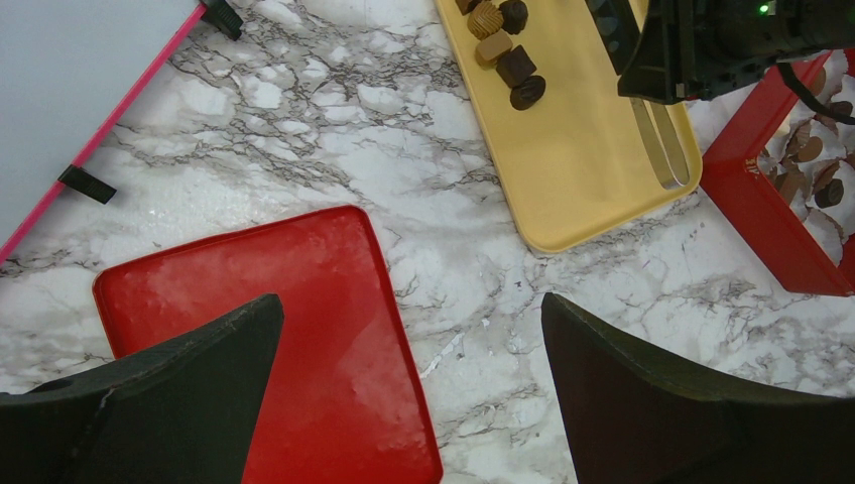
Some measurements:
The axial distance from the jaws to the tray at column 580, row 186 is 9.1 inches.
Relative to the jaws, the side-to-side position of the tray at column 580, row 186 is 6.0 inches to the right.
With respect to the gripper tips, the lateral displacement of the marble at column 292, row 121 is 4.0 inches to the left.
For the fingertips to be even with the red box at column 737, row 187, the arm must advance 9.3 inches.
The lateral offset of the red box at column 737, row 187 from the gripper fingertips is 12.3 inches to the right.
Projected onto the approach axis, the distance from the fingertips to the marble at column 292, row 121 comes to 8.7 inches.
